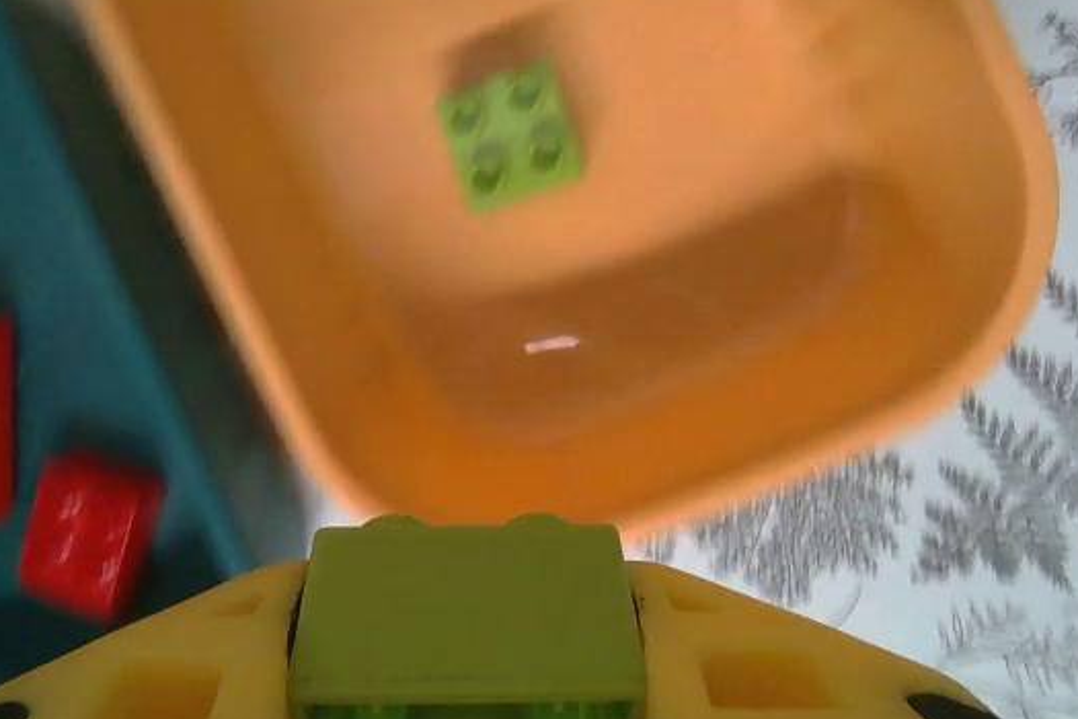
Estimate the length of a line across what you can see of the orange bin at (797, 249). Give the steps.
Real size ≈ 18.1 cm
Edge pixels: (155, 170), (1052, 170)
Size in pixels = 1052 - 155 = 897 px
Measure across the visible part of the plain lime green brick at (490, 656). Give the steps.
Real size ≈ 3.0 cm
Edge pixels: (292, 656), (641, 656)
Size in pixels = 641 - 292 = 349 px
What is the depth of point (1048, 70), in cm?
20.7
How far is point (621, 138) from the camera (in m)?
0.221
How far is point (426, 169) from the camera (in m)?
0.229
